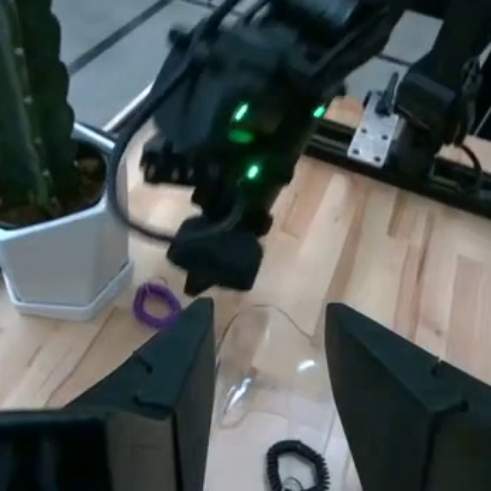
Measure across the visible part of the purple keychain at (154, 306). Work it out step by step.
Physical size ≈ 4.3 cm
Opposite edges: (146, 323), (165, 285)
Size in the image = √((165 − 146)² + (323 − 285)²) = 42 px
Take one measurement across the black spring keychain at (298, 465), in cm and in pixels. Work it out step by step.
Physical size ≈ 4.9 cm
Opposite edges: (267, 465), (326, 465)
Size in the image = 326 − 267 = 59 px
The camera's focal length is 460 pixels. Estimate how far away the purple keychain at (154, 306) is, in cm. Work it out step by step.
Depth = focal length × physical size ÷ size in the image = 460 × 4.3 ÷ 42 = 47.1 cm
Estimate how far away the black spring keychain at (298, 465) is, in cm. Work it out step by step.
Depth = focal length × physical size ÷ size in the image = 460 × 4.9 ÷ 59 = 38.2 cm
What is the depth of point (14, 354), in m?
0.410
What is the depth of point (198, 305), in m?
0.102
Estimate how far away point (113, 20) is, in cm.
263.7
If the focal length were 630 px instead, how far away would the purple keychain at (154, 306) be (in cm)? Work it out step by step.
Depth = focal length × physical size ÷ size in the image = 630 × 4.3 ÷ 42 = 64.5 cm
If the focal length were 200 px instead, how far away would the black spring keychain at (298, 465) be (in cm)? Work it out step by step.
Depth = focal length × physical size ÷ size in the image = 200 × 4.9 ÷ 59 = 16.6 cm
